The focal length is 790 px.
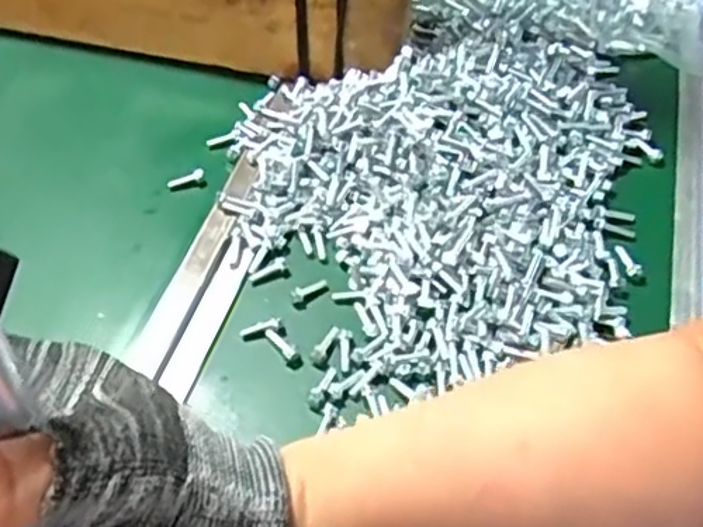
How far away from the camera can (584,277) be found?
1.597 feet

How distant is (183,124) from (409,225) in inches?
7.69

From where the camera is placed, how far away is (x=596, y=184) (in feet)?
1.78

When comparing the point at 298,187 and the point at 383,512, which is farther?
the point at 298,187

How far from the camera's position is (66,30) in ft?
2.08

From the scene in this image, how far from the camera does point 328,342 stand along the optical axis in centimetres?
45.9

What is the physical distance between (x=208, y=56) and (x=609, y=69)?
316 millimetres

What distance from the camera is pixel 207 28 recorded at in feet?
1.93

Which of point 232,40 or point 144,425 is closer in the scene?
point 144,425

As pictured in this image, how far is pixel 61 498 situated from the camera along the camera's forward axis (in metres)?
0.18

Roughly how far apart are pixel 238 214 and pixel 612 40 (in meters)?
0.34

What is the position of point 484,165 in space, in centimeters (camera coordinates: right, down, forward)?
(8.4, -6.3, 51.0)

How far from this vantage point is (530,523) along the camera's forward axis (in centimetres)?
25.9

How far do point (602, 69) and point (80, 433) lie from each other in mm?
546

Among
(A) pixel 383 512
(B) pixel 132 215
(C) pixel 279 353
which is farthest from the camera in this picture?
(B) pixel 132 215

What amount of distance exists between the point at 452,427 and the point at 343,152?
28.2 centimetres

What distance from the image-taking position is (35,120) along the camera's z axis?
552 mm

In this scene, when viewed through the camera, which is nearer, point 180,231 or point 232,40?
point 180,231

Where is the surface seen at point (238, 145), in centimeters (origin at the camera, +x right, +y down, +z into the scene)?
(-8.1, -8.4, 56.0)

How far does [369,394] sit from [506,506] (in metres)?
0.19

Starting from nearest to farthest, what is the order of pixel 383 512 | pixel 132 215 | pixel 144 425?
pixel 144 425 → pixel 383 512 → pixel 132 215

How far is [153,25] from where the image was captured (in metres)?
0.60

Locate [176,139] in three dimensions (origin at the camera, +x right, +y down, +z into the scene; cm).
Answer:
(-12.7, -9.0, 56.8)
